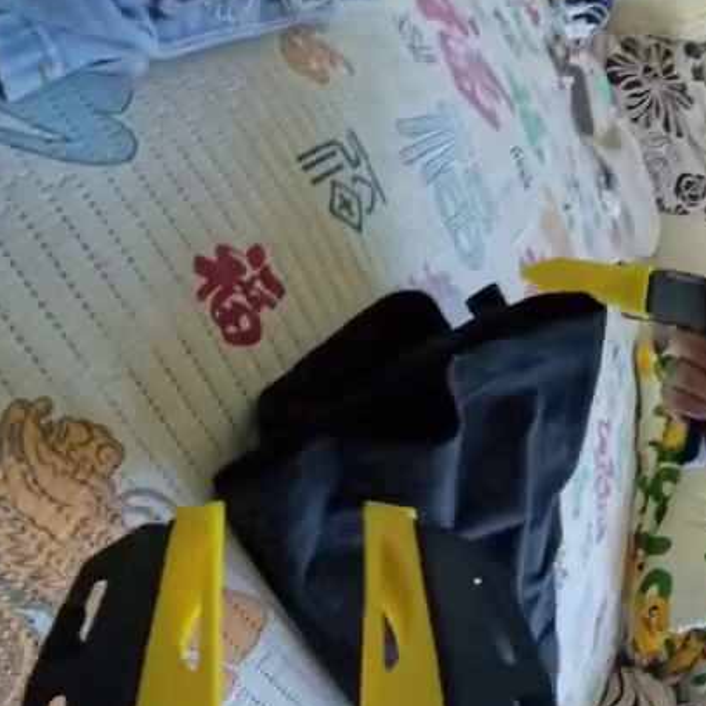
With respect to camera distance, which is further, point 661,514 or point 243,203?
point 661,514

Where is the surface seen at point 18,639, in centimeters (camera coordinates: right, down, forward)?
(-12.5, 9.9, 13.0)

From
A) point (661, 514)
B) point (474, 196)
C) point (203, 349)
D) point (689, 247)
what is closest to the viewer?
point (203, 349)

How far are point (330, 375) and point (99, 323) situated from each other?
128mm

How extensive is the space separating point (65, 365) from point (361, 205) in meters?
0.226

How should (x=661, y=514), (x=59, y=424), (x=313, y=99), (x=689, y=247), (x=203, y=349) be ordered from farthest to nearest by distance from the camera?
(x=689, y=247), (x=661, y=514), (x=313, y=99), (x=203, y=349), (x=59, y=424)

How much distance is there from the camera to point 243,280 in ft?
0.812

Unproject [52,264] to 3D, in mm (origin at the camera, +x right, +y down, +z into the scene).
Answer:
(-116, -42, 173)

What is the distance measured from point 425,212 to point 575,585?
2.054 feet

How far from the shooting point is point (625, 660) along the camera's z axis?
1.188 metres

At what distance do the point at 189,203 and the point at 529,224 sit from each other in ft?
1.788

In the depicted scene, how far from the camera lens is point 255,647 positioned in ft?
0.698

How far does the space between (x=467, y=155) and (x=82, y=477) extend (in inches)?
19.41

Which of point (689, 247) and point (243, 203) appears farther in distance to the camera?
point (689, 247)

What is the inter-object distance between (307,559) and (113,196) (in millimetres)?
195

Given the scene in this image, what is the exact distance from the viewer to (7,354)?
0.502 feet

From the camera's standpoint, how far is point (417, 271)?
0.381m

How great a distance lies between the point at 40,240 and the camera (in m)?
0.171

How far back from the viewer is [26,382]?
0.158 metres

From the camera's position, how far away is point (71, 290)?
0.178 m

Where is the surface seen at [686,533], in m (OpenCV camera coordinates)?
(0.956, 0.431, 1.139)

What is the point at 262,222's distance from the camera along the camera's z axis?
10.43 inches

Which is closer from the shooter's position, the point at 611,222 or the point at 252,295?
the point at 252,295
